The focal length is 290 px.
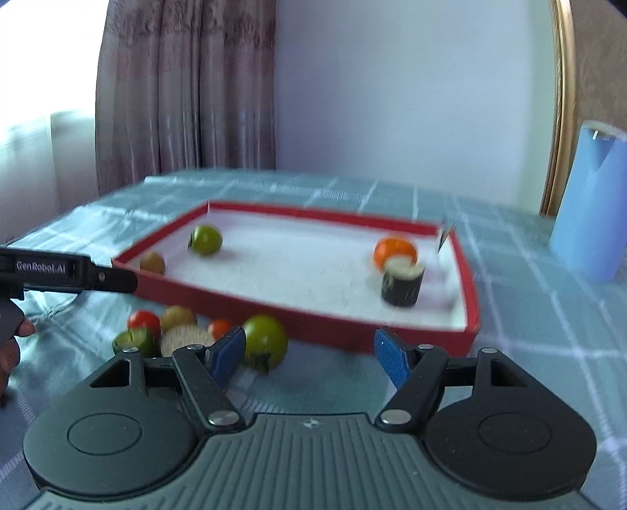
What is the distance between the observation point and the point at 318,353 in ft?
0.663

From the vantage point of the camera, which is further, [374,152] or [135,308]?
[374,152]

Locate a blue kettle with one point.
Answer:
(596,204)

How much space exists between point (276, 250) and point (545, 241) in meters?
0.475

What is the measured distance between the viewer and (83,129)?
71.2 centimetres

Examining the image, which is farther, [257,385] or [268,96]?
[268,96]

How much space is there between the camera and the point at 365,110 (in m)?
1.097

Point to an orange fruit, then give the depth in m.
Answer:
(394, 248), 0.281 m

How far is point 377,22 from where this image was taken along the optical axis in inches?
34.79

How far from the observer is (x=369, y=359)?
19.6cm

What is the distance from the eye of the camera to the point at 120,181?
0.872 m

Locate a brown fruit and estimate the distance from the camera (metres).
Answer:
(152, 262), 0.263 metres

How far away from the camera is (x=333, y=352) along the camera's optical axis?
0.667 ft

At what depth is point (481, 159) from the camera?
91.2 cm

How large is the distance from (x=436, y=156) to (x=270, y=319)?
1.069m

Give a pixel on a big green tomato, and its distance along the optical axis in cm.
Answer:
(265, 345), 17.2 cm

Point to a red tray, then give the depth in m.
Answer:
[274, 308], 0.200 m

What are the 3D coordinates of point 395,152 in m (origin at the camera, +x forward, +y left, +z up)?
(1.104, -0.346, 0.446)

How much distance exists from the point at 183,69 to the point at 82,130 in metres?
0.431

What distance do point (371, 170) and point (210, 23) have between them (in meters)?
0.941

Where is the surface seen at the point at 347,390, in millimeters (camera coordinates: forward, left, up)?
(173, -23, -82)

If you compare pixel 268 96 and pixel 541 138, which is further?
pixel 268 96
